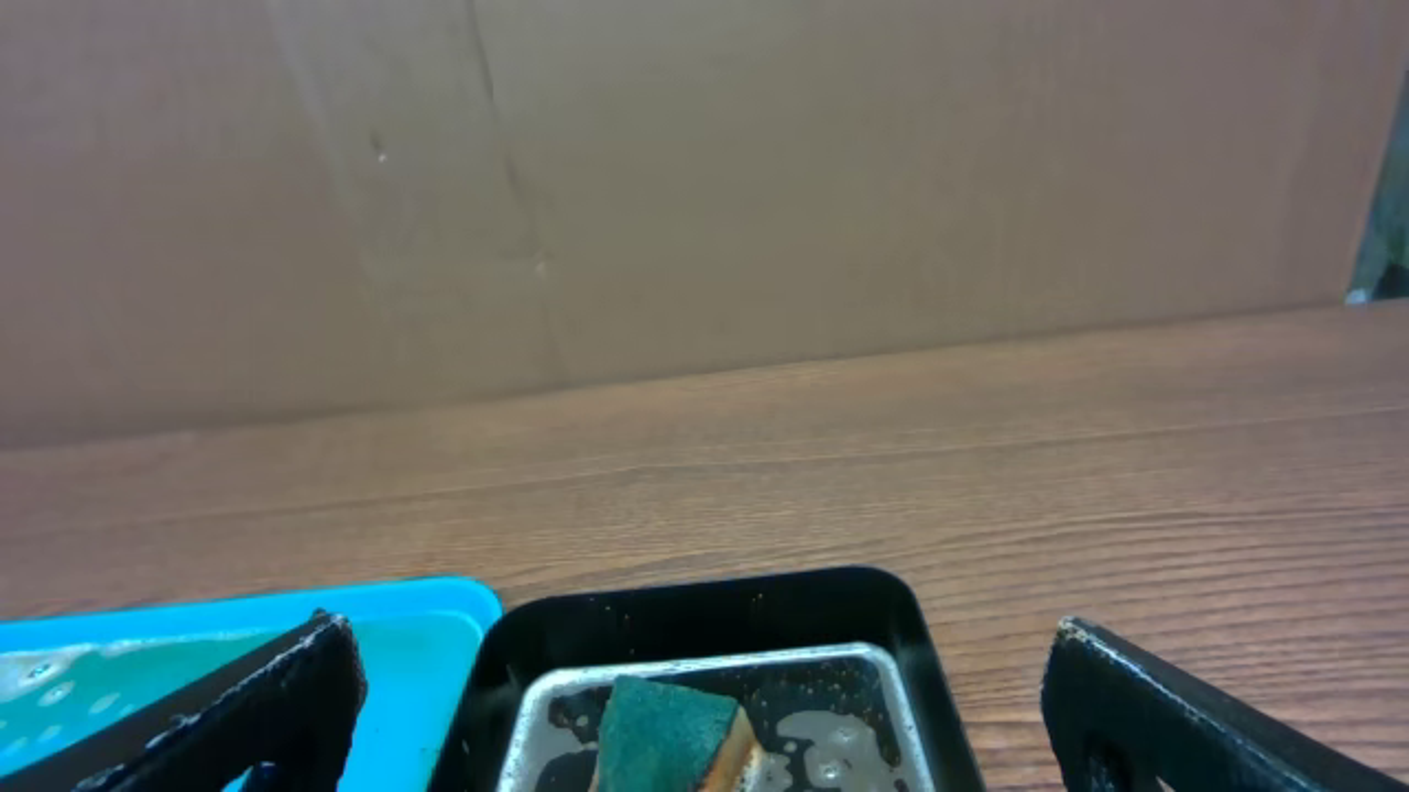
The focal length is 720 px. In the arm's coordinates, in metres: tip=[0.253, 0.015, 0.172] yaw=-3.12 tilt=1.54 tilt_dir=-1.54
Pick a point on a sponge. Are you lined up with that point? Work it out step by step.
Sponge: at (676, 746)
Spot straight below the gripper: below the picture
Offset right in the picture ≈ -0.031 m
Offset up in the picture ≈ 0.106 m
Picture right, in the arm's axes = (cos(yaw), sin(yaw)) = (cos(-3.12), sin(-3.12)) = (-1.000, -0.022)
Picture up, in the arm's axes = (-sin(yaw), cos(yaw)) = (0.022, -1.000)
Move = offset right × picture right + offset up × picture up = -0.031 × (-1.000, -0.022) + 0.106 × (0.022, -1.000) = (0.033, -0.105) m
New position = tip + move = (0.253, 0.015) + (0.033, -0.105) = (0.286, -0.090) m
Distance to move = √(0.033² + (-0.105)²) = 0.110 m
Lined up (within 0.02 m)? 0.110 ≥ 0.02, so no
